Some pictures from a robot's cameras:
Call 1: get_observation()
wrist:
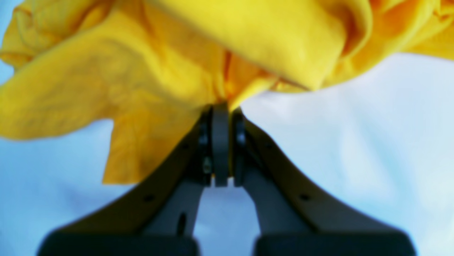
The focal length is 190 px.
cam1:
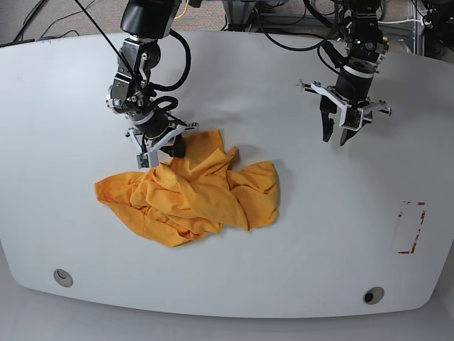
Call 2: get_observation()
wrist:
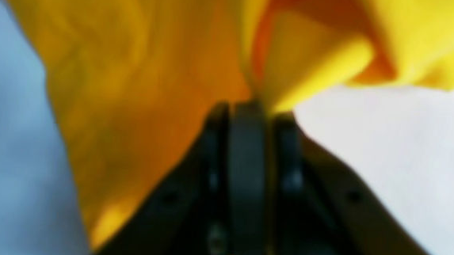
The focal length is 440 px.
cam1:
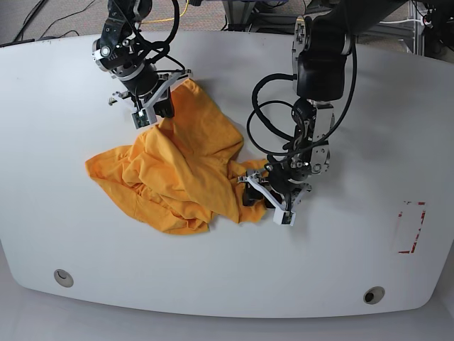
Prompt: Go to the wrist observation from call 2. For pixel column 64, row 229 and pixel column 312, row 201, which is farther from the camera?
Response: As for pixel column 64, row 229 and pixel column 312, row 201, the farther away is pixel column 64, row 229.

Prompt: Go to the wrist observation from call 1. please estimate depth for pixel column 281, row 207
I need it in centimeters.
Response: The z-distance from the camera to pixel column 281, row 207 is 6 cm.

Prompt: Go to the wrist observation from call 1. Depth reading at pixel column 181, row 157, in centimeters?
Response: Pixel column 181, row 157 is at a depth of 8 cm.

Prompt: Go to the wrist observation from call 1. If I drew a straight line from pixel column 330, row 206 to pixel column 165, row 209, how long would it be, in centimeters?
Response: Measured point to point, pixel column 330, row 206 and pixel column 165, row 209 are 5 cm apart.

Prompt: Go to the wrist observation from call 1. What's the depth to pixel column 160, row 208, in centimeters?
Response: The camera sees pixel column 160, row 208 at a depth of 6 cm.

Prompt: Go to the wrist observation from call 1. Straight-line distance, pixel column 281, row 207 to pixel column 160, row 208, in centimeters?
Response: The actual distance between pixel column 281, row 207 and pixel column 160, row 208 is close to 4 cm.

